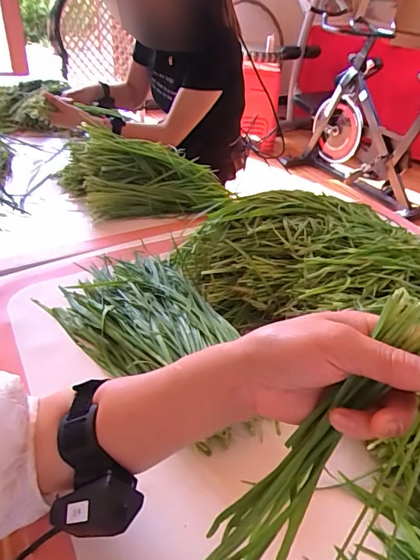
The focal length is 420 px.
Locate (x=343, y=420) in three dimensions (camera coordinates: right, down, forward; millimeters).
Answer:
(74, 77, 234)

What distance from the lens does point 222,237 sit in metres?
0.56

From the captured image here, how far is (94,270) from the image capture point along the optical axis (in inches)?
24.93

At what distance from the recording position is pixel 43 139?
1.01 meters

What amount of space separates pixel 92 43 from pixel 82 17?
0.398 feet

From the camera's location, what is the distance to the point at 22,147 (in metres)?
0.98

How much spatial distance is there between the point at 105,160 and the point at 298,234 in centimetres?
40.7

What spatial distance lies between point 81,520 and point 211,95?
0.94 meters

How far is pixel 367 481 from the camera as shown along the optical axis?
1.342ft

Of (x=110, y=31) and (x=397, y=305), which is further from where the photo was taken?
(x=110, y=31)

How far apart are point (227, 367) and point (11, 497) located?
0.632ft

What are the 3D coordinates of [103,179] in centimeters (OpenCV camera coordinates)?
(-19.4, -18.2, 77.0)

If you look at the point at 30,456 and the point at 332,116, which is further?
the point at 332,116

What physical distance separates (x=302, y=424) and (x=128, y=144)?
67.3cm

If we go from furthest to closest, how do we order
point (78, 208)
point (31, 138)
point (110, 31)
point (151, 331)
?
1. point (110, 31)
2. point (31, 138)
3. point (78, 208)
4. point (151, 331)

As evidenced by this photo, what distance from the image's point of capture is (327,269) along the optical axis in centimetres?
52.4

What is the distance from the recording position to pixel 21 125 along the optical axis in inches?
41.96

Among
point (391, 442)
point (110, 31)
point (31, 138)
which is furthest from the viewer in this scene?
point (110, 31)

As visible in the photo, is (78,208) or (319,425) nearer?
(319,425)

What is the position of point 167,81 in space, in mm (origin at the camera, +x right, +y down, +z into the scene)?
(-112, -517, 1108)

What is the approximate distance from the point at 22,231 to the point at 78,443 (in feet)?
1.70

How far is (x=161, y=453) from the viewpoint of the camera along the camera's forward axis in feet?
1.02

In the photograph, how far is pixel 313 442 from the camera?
254 mm
